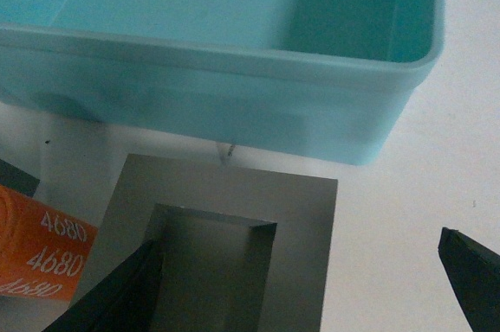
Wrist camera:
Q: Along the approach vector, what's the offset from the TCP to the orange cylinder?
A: The orange cylinder: 4.1 cm.
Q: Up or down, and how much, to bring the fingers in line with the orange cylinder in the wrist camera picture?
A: Go 4.2 cm down.
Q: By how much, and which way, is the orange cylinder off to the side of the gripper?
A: Looks like 11.0 cm to the left.
